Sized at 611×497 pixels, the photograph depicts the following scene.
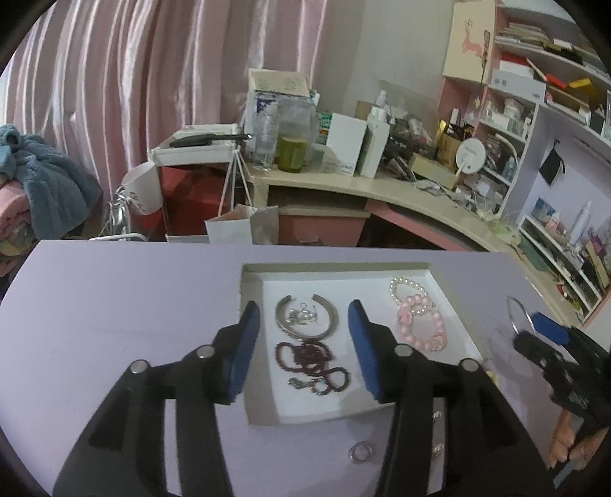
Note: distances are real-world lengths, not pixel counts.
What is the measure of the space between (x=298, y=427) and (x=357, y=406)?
6.1 cm

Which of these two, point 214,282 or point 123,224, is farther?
point 123,224

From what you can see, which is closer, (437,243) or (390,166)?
(437,243)

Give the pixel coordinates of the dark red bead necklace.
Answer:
(311,363)

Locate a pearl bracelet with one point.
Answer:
(404,285)

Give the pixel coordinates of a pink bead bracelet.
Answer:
(420, 325)

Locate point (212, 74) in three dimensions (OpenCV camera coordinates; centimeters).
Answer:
(-32.7, -62.2, 61.4)

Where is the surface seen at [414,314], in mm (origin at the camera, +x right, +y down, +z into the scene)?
(150, 89, 289)

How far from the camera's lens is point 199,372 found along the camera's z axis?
0.06m

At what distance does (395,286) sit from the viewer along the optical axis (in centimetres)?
32.3

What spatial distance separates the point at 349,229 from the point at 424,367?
28.83 inches

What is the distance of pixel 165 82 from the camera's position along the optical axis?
58.9 cm

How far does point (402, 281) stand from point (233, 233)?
0.41 m

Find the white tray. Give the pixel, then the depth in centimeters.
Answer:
[336,269], 31.5 centimeters

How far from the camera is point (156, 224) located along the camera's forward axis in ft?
1.84

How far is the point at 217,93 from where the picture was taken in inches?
26.50

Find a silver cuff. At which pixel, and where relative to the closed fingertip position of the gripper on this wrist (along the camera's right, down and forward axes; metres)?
(305, 332), offset (0.001, 0.057, 0.117)

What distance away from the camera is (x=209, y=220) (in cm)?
54.5

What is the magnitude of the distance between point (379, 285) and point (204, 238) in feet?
1.57

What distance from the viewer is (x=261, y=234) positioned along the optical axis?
2.067 feet

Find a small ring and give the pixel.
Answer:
(360, 452)

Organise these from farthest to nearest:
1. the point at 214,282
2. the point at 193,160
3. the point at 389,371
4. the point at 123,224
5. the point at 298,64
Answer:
1. the point at 298,64
2. the point at 123,224
3. the point at 193,160
4. the point at 214,282
5. the point at 389,371

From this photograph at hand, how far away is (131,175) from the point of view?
0.42 meters
